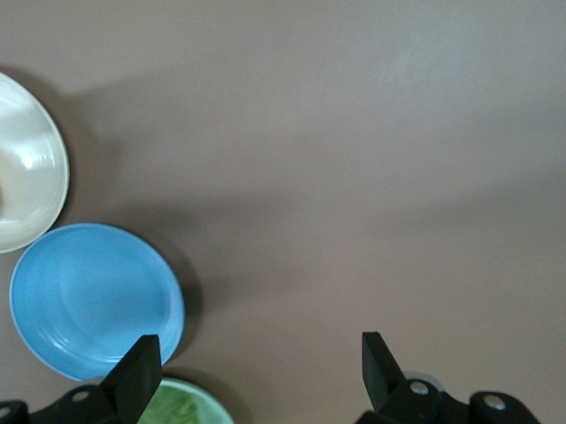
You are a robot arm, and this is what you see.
The remaining forward travel before the fingers are even with the mint green plate at pixel 179,402 is 9 in.
The gap from the gripper tips to the blue plate at pixel 91,289 is around 13 in.
Compared with the fingertips, the mint green plate at pixel 179,402 sits off to the side by 4 in to the left.
The gripper, to aim squarely at the mint green plate at pixel 179,402, must move in the image down.
